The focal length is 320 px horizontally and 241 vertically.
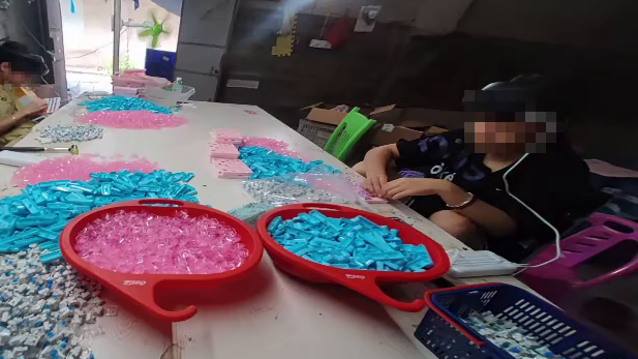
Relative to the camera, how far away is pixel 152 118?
4.791 ft

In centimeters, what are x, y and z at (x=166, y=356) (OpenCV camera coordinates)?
(-18.5, 31.3, 36.8)

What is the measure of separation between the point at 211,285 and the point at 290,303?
0.181m

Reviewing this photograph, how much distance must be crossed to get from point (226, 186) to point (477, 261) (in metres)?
0.607

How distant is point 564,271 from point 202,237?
7.413 feet

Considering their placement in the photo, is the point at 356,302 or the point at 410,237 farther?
the point at 410,237

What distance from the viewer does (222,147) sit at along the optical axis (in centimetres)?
117.5

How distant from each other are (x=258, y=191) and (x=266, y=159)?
28.0 cm

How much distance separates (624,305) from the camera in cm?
262.2

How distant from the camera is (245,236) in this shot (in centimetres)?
58.1

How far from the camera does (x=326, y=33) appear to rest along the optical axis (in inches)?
153.61

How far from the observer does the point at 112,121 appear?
132.3 centimetres

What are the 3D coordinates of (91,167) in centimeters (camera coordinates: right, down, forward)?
(-62.5, -5.8, 77.6)

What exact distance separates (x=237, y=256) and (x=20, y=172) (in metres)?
0.696

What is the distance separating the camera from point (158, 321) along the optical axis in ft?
1.341

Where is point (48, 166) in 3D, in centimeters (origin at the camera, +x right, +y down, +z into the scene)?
(-73.6, -6.3, 72.2)

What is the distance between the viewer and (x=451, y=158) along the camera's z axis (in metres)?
1.349

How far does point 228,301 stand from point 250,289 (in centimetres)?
4.9

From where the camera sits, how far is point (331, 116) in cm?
358.9
